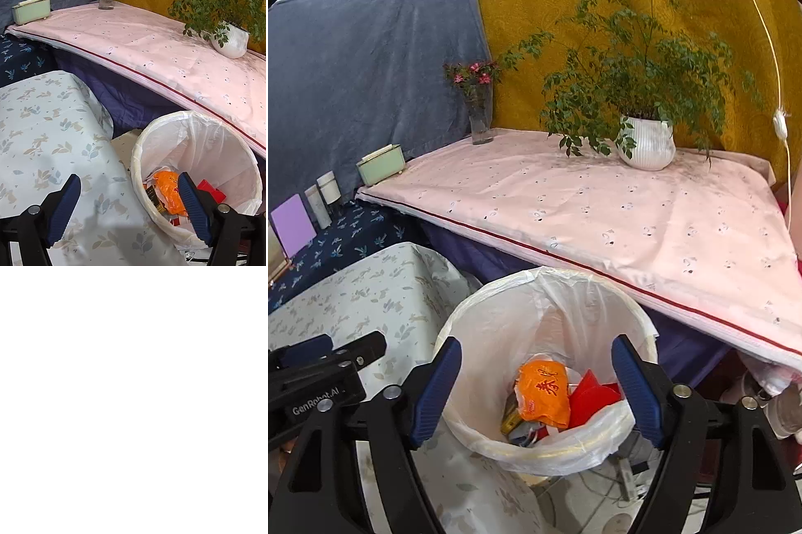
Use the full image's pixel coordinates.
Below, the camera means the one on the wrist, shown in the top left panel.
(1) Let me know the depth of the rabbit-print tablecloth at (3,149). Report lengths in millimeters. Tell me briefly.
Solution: The distance from the camera to the rabbit-print tablecloth at (3,149) is 234 mm.
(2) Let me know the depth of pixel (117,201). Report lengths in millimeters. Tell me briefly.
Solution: The distance from the camera to pixel (117,201) is 215 mm.
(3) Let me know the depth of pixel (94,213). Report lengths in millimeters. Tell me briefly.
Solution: The distance from the camera to pixel (94,213) is 201 mm.
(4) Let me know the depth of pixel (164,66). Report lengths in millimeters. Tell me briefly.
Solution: The distance from the camera to pixel (164,66) is 376 mm.
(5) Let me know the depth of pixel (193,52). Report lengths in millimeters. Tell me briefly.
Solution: The distance from the camera to pixel (193,52) is 504 mm.
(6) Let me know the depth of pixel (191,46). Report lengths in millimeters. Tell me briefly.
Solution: The distance from the camera to pixel (191,46) is 541 mm.
